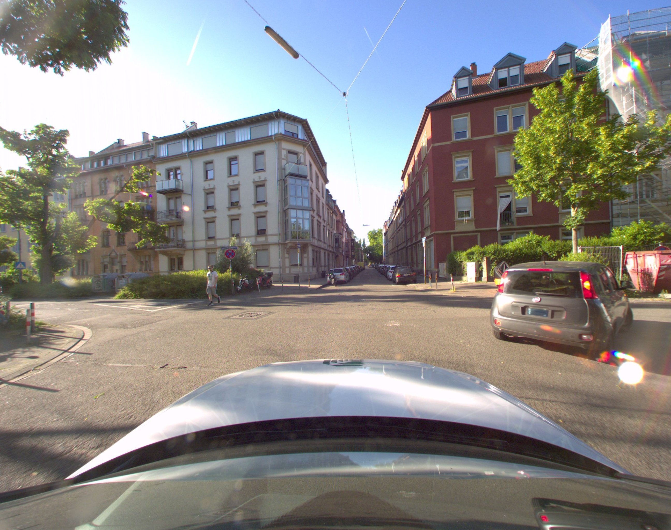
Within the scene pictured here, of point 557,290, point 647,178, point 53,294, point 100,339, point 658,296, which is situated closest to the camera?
point 557,290

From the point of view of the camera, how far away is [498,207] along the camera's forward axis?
19887 mm

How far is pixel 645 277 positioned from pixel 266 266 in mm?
25673

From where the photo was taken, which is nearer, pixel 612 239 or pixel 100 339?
pixel 100 339

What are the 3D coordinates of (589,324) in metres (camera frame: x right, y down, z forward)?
(3.65, 0.89, 3.67)

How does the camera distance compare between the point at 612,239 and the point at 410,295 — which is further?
the point at 612,239

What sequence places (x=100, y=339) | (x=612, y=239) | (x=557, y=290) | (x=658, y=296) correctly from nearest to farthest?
(x=557, y=290), (x=100, y=339), (x=658, y=296), (x=612, y=239)

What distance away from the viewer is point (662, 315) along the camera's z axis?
6.39 metres

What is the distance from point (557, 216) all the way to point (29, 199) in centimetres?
3987

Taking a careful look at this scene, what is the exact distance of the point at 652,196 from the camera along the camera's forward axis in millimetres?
16005

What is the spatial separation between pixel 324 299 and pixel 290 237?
1390 cm

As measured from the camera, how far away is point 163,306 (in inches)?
476

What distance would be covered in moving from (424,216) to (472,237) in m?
5.85

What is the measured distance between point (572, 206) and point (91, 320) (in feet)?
67.6

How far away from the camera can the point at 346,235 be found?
226 ft

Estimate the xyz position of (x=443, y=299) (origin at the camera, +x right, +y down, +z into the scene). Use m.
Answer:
(4.50, 1.51, 10.88)

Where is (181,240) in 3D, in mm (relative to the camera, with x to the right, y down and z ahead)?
(-17973, -2569, 28470)

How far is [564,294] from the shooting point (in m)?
3.91

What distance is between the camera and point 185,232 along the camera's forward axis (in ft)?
93.8

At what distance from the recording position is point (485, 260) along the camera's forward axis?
16.3m

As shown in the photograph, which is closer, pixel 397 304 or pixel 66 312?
pixel 397 304

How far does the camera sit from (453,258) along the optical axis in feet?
62.2

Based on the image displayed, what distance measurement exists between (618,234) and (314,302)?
18894 mm
